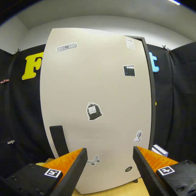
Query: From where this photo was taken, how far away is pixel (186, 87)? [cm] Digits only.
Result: 72.1
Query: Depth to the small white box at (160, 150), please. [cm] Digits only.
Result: 42.9
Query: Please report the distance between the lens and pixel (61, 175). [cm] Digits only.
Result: 6.2
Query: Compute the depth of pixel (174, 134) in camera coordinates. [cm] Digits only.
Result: 81.0
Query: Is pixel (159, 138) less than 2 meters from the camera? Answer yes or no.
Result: Yes
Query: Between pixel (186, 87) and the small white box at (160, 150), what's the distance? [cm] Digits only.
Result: 78.0
